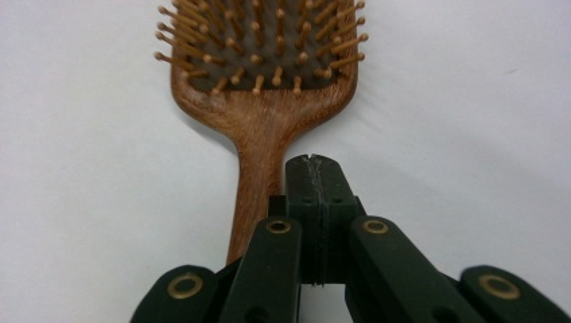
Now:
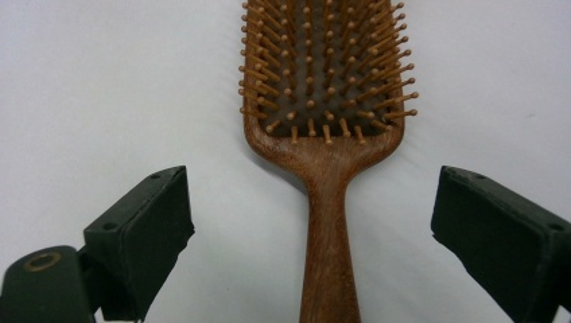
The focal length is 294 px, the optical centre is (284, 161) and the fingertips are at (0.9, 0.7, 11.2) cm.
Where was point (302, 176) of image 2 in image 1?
[232, 136]
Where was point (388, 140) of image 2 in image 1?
[335, 94]
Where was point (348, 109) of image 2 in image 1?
[285, 55]
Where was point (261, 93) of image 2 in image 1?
[190, 41]
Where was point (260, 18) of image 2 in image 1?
out of view
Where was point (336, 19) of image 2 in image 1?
out of view
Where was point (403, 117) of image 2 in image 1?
[352, 66]
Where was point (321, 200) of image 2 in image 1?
[251, 163]
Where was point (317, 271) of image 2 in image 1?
[240, 245]
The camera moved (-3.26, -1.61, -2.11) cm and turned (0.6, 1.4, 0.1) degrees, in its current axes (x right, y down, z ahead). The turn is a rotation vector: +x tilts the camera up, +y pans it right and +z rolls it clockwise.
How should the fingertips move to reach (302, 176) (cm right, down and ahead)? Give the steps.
Match in image 1: (232, 136)
Lens distortion: small
With the camera's turn undone = (232, 136) rotated by (-0.6, -1.4, -0.1) degrees = (225, 139)
Shift in x = 225 - 302 = -77 px
Pixels from centre = 225 - 284 = -59 px
Depth = (focal length × move right - pixels from centre × move ahead) / shift = (294 × (-3.26) - (-59) × (-2.11)) / (-77) = (-958.44 - 124.49) / (-77) = -1082.93 / (-77) = 14.1 cm
Right of the camera = (x - centre x) × depth / focal length = (302 - 284) × 14.1 / 294 = 0.9 cm
Down from the camera = (y - centre y) × depth / focal length = (176 - 161) × 14.1 / 294 = 0.7 cm
From the fingertips = (right, down, depth) - fingertips = (0.9, 0.7, 14.1) - (0.9, 0.7, 11.2) = (0.0, 0.0, 2.9) cm
Between the fingers? no
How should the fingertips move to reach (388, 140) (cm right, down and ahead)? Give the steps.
Match in image 1: (335, 94)
Lens distortion: small
With the camera's turn undone = (335, 94) rotated by (-0.6, -1.4, -0.1) degrees = (327, 97)
Shift in x = 327 - 388 = -61 px
Pixels from centre = 327 - 284 = 43 px
Depth = (focal length × move right - pixels from centre × move ahead) / shift = (294 × (-3.26) - 43 × (-2.11)) / (-61) = (-958.44 - (-90.73)) / (-61) = -867.71 / (-61) = 14.2 cm
Right of the camera = (x - centre x) × depth / focal length = (388 - 284) × 14.2 / 294 = 5.0 cm
Down from the camera = (y - centre y) × depth / focal length = (140 - 161) × 14.2 / 294 = -1.0 cm
From the fingertips = (right, down, depth) - fingertips = (5.0, -1.0, 14.2) - (0.9, 0.7, 11.2) = (4.1, -1.7, 3.0) cm
Between the fingers? no
